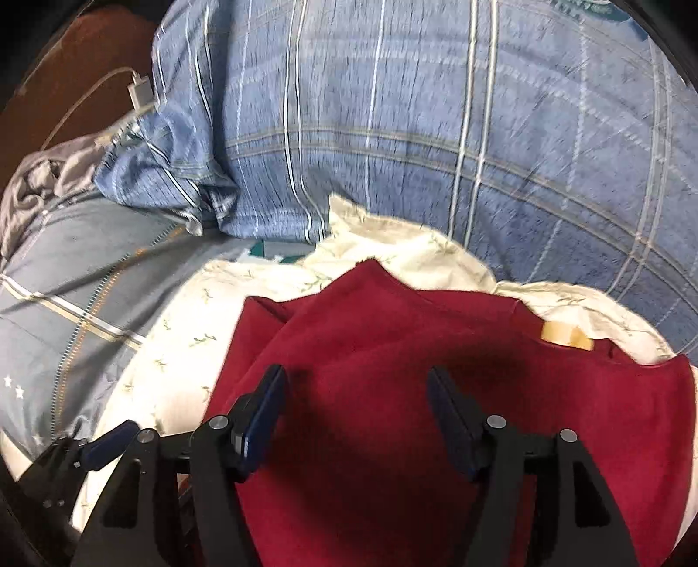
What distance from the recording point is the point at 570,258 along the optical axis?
150mm

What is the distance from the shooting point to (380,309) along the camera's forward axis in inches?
5.91

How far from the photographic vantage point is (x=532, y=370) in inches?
4.73

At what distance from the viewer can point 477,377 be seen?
0.121 m

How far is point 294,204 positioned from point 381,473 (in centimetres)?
24.0

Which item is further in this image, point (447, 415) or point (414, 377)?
point (414, 377)

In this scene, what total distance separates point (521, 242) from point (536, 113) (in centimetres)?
9.6

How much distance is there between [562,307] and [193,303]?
0.308 metres

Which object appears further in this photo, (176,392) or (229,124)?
(229,124)

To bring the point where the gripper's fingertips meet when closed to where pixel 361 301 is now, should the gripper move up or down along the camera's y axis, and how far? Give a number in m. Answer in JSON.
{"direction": "up", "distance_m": 0.035}

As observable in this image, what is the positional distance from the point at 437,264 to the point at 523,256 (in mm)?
68

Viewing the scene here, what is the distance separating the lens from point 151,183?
9.02 inches

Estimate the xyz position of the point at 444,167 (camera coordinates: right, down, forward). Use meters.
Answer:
(0.063, -0.090, 0.163)

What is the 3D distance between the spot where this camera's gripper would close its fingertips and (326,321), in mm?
34

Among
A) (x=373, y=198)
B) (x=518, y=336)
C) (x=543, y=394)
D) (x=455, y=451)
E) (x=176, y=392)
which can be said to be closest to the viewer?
(x=455, y=451)

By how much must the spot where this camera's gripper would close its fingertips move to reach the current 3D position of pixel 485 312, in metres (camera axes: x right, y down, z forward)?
(0.082, -0.027, 0.026)

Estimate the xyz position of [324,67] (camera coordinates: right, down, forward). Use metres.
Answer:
(-0.023, -0.184, 0.156)

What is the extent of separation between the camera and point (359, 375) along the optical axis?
0.125 metres

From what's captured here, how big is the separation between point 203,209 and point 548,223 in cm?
33.4

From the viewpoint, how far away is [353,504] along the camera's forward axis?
3.57 inches

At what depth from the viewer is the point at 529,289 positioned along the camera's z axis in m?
0.178

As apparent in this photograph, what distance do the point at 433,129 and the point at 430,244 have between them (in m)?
0.087

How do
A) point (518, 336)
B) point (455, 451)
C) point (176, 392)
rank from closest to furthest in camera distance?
point (455, 451) < point (518, 336) < point (176, 392)

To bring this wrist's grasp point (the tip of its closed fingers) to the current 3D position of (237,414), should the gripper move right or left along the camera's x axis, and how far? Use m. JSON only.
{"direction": "left", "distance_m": 0.039}

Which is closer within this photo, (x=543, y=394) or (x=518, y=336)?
(x=543, y=394)

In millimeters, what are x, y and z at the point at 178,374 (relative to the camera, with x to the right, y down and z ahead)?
(-134, 58, 168)

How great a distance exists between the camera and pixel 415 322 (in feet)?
0.474
